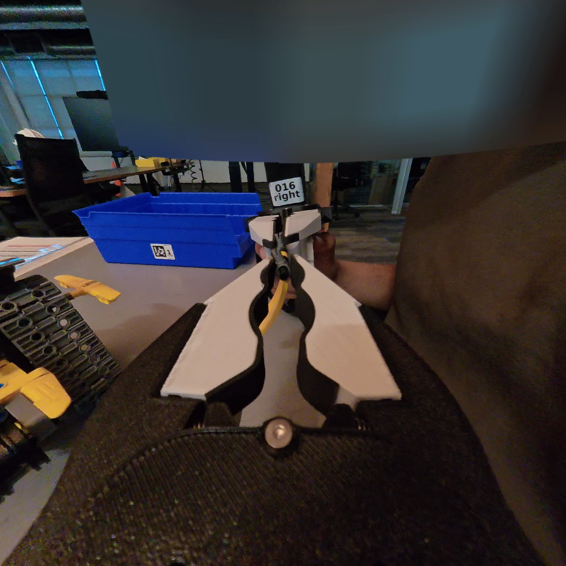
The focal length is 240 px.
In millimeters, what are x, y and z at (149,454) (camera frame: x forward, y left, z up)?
(49, 27, -35)

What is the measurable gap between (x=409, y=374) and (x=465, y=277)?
15.7 centimetres

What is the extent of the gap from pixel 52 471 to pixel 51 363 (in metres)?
0.073

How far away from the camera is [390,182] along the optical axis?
3.958m

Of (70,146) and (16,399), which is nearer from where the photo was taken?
(16,399)

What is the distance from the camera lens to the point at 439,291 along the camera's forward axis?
205 millimetres

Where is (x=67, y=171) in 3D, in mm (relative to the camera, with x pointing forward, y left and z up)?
(1712, 1554, 804)

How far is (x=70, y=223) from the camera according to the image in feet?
5.864

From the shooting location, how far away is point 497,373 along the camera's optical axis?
0.154 metres

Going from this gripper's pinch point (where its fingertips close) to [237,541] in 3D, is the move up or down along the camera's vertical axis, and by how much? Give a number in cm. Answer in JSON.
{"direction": "down", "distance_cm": 5.6}

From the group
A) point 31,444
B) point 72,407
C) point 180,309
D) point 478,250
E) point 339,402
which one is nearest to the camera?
point 339,402

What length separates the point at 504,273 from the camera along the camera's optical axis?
0.157 meters

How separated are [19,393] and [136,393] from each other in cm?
14.0

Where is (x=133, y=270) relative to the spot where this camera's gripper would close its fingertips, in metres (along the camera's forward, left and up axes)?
(0.289, 0.279, 0.009)

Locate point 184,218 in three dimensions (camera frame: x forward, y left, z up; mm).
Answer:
(390, 161, 105)

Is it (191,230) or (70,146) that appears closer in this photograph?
(191,230)

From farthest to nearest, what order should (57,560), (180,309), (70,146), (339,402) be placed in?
(70,146)
(180,309)
(339,402)
(57,560)

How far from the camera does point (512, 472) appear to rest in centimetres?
13.5

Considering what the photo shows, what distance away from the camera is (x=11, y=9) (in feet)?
11.950

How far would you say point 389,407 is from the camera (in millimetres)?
61

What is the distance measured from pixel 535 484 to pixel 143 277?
491mm

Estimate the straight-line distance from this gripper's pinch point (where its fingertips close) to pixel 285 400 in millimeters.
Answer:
131

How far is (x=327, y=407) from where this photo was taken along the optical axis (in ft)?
0.234

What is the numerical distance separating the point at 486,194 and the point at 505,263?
0.175 ft

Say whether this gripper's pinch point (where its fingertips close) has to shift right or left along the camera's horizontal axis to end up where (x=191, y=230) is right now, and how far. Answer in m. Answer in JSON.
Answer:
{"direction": "left", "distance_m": 0.155}

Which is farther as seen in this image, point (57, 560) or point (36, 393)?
point (36, 393)

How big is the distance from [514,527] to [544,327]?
13.9 cm
